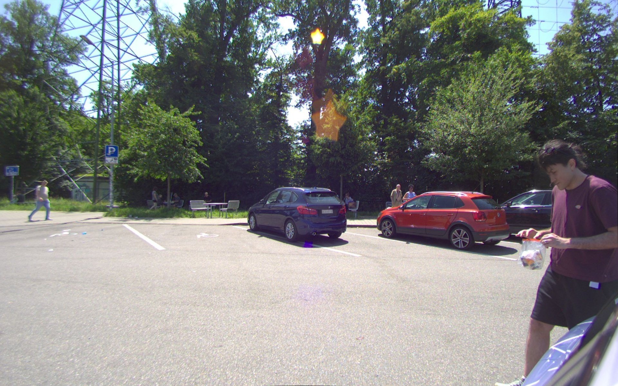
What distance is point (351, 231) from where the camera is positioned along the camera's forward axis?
37.4ft

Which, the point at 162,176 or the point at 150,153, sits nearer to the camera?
the point at 150,153

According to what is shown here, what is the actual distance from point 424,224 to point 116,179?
3158 cm

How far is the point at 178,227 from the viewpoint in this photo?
1223 centimetres

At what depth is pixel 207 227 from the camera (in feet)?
40.5

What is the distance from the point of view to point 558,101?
76.1ft

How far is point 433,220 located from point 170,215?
12820mm

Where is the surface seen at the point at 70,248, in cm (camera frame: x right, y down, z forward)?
(-577, 140, 788)

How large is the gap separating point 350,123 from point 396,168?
8.21 metres

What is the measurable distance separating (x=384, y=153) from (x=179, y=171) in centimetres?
1955

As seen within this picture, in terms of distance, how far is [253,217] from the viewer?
37.8 ft

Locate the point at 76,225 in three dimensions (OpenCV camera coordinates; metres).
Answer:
(-9.20, 1.41, 12.88)

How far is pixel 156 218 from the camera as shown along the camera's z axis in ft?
51.6

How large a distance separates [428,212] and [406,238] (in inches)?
47.6

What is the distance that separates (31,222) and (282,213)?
11.8m

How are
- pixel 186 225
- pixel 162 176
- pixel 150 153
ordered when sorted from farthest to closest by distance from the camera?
pixel 162 176 > pixel 150 153 > pixel 186 225

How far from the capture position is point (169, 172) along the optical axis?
17.1m

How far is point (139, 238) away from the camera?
379 inches

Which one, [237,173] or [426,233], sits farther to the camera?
[237,173]

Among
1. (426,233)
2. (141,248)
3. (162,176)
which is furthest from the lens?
(162,176)

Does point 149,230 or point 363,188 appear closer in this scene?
point 149,230

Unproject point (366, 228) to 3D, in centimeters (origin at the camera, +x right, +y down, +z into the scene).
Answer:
(239, 145, 1240)

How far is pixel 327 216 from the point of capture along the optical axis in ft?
30.0
